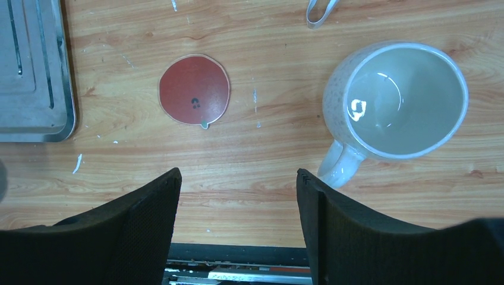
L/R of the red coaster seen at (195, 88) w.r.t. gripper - Left
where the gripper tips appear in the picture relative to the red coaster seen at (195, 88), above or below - Below
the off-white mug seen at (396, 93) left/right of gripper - Right
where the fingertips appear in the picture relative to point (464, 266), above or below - Above
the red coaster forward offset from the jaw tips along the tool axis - 0.154 metres
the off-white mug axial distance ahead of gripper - 0.114 metres
